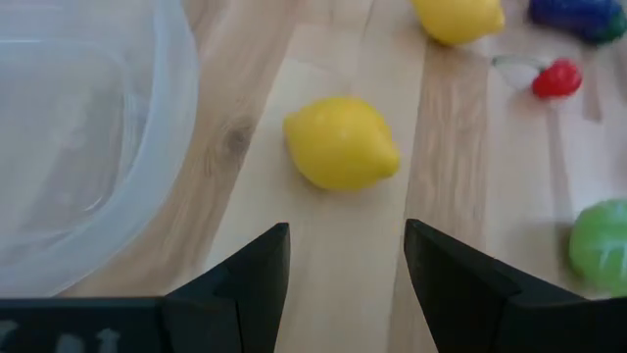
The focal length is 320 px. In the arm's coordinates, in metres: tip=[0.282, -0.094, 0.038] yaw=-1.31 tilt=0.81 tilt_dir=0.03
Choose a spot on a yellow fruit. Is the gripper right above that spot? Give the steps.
Yellow fruit: pixel (340, 143)
Going straight down, the gripper lands at: (315, 260)
Gap right in the image ≈ 0.004 m
Gap up in the image ≈ 0.045 m
Image right, in the arm's axes = (cos(yaw), sin(yaw)) = (cos(-1.31), sin(-1.31)) = (0.258, -0.966)
Image up, in the arm's axes = (-sin(yaw), cos(yaw)) = (0.966, 0.258)
Move = gap right * image right + gap up * image up = 0.004 * (0.258, -0.966) + 0.045 * (0.966, 0.258) = (0.045, 0.008) m
New position = tip + move = (0.282, -0.094) + (0.045, 0.008) = (0.327, -0.086) m
Distance to move = sqrt(0.045^2 + 0.008^2) = 0.046 m
Lined up (within 0.02 m)? 0.046 >= 0.02, so no
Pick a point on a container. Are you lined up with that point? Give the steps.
Container: pixel (99, 64)
Going straight down, the gripper lands at: (315, 260)
Gap right in the image ≈ -0.117 m
Gap up in the image ≈ 0.097 m
Image right, in the arm's axes = (cos(yaw), sin(yaw)) = (cos(-1.31), sin(-1.31)) = (0.258, -0.966)
Image up, in the arm's axes = (-sin(yaw), cos(yaw)) = (0.966, 0.258)
Move = gap right * image right + gap up * image up = -0.117 * (0.258, -0.966) + 0.097 * (0.966, 0.258) = (0.064, 0.138) m
New position = tip + move = (0.282, -0.094) + (0.064, 0.138) = (0.346, 0.044) m
Distance to move = sqrt(0.064^2 + 0.138^2) = 0.152 m
Lined up (within 0.02 m)? 0.152 >= 0.02, so no
